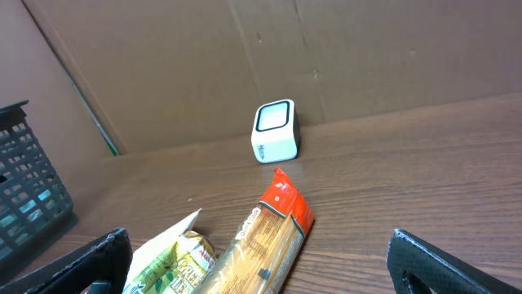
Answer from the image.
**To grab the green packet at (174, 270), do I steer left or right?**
left

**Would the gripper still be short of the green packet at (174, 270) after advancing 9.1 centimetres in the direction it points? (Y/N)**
Y

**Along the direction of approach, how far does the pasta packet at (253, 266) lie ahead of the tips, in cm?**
12.2 centimetres

